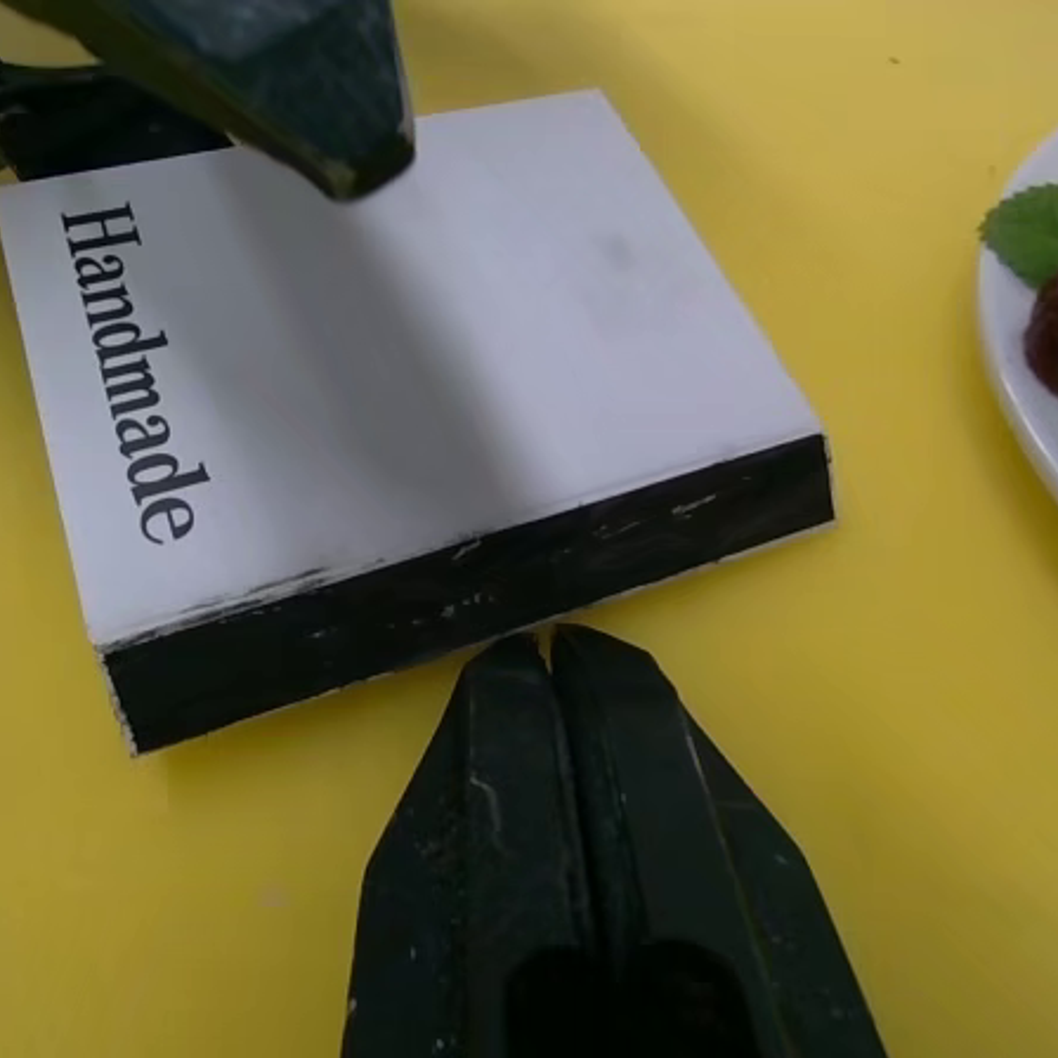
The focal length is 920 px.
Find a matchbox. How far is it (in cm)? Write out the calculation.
Location: (397, 400)
Opposite edges: (55, 477), (711, 258)
Span in the image = √((711 - 55)² + (477 - 258)²) = 692 px
Actual span ≈ 8.4 cm
Distance from the camera = focal length × actual span / span in the image = 920 × 8.4 / 692 = 11.2 cm
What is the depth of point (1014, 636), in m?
0.10
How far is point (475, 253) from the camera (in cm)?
11.5
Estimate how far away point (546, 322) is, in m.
0.11
